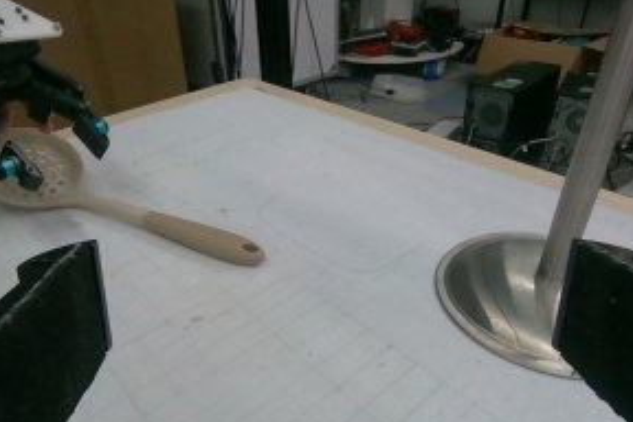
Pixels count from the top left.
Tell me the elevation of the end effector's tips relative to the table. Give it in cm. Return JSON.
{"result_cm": 16.0}
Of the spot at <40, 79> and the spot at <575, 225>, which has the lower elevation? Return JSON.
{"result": "spot at <575, 225>"}
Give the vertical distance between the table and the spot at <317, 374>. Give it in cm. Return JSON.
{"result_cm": 0.0}
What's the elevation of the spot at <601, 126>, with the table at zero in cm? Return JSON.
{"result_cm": 12.5}
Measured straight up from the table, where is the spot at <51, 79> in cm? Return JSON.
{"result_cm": 11.8}
